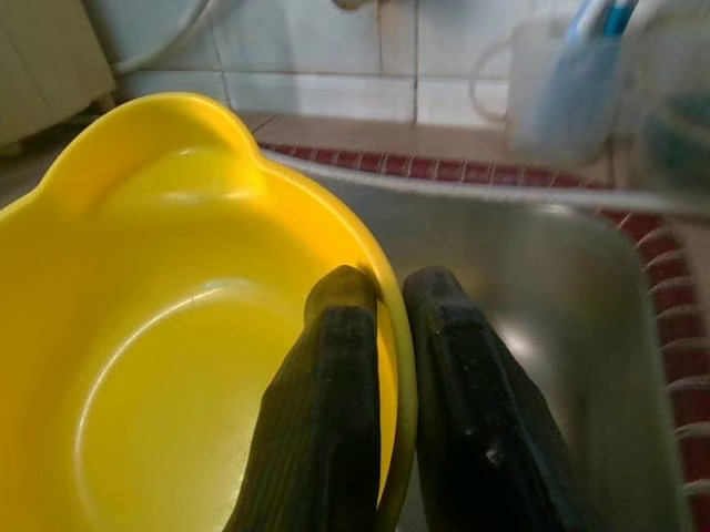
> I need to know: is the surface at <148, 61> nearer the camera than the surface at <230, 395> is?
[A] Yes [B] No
[B]
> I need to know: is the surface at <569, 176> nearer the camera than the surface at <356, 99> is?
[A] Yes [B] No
[A]
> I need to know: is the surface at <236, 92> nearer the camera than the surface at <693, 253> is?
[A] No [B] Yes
[A]
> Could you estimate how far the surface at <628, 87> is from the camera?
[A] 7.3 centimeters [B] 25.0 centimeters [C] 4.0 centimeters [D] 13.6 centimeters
[B]
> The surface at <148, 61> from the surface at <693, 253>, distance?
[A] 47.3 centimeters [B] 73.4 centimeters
[A]
